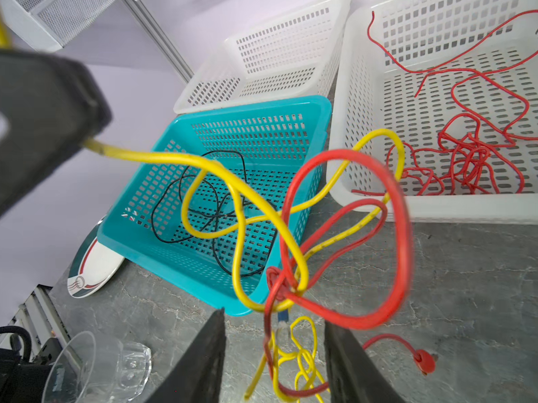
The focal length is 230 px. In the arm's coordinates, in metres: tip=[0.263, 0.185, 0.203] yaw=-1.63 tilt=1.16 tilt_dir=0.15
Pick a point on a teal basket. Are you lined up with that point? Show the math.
Teal basket: at (276, 132)
Going straight down, the gripper lands at: (353, 352)
Gap right in the image ≈ -0.049 m
Gap up in the image ≈ 0.277 m
Image right, in the arm's axes = (cos(yaw), sin(yaw)) = (cos(-1.63), sin(-1.63)) = (-0.059, -0.998)
Image up, in the arm's axes = (-sin(yaw), cos(yaw)) = (0.998, -0.059)
Move = gap right × image right + gap up × image up = -0.049 × (-0.059, -0.998) + 0.277 × (0.998, -0.059) = (0.279, 0.033) m
Target = tip + move = (0.263, 0.185) + (0.279, 0.033) = (0.542, 0.218) m
Distance to move = √(0.279² + 0.033²) = 0.281 m
Lined up (within 0.02 m)? 0.281 ≥ 0.02, so no
